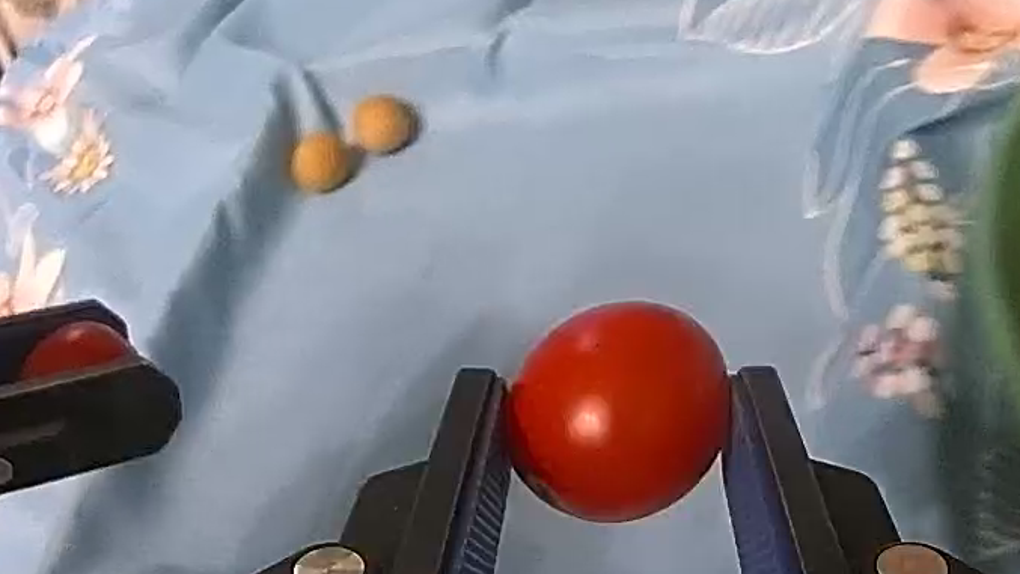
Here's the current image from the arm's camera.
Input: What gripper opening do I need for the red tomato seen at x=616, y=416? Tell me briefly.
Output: About 2.7 cm.
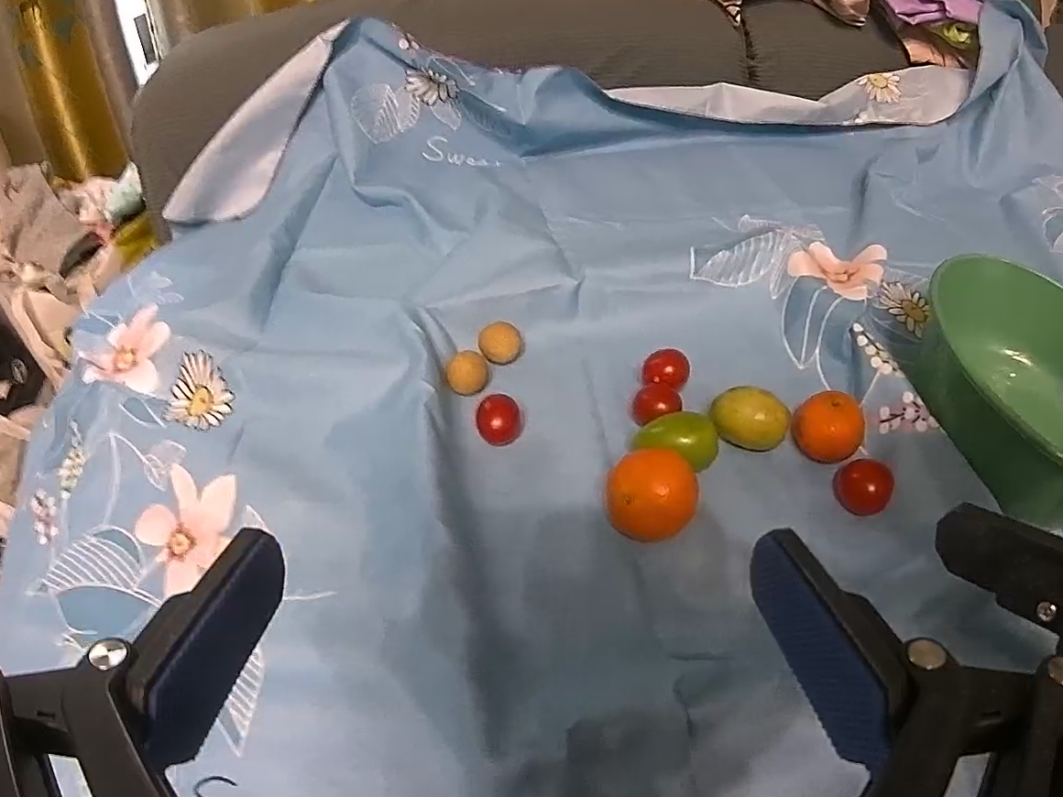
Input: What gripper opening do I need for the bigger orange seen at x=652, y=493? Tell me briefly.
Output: About 4.4 cm.
